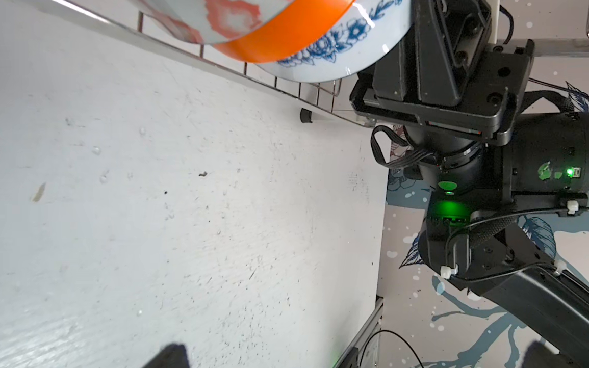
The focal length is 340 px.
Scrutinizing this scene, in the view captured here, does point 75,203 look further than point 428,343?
No

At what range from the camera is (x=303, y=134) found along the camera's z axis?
1.272 feet

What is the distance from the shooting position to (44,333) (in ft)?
0.621

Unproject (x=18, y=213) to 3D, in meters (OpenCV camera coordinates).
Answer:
(-0.115, 0.011, 0.172)

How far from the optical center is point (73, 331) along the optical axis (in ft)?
0.660

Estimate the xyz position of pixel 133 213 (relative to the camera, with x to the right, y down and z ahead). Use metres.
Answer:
(-0.089, 0.015, 0.220)

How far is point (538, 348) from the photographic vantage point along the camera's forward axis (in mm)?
81

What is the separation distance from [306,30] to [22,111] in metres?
0.129

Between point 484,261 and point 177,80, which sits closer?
point 177,80

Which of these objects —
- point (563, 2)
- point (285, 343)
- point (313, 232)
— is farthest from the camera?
point (563, 2)

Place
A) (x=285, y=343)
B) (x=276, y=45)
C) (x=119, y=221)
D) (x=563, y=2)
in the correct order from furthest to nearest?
(x=563, y=2), (x=285, y=343), (x=119, y=221), (x=276, y=45)

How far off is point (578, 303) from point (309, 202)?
11.15 inches

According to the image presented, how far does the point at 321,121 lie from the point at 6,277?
0.301 m

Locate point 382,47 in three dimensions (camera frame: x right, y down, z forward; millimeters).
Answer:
(42, -60, 153)

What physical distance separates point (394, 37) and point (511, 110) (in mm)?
77

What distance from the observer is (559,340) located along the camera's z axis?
28.7 centimetres

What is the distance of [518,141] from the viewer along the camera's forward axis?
224 mm

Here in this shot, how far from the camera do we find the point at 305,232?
421 mm

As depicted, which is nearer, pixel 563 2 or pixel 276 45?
pixel 276 45

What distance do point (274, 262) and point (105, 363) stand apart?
6.74 inches

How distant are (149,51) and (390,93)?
0.459ft

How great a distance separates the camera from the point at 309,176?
1.355 feet

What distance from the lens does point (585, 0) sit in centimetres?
61.3
